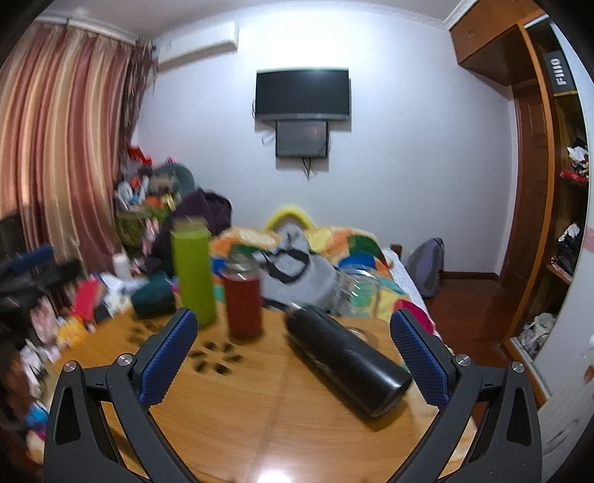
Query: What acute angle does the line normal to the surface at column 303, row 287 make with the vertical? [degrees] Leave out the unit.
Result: 19
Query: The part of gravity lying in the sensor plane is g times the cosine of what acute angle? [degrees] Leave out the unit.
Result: 13
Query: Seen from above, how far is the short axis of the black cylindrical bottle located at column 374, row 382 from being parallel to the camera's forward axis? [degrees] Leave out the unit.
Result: 58
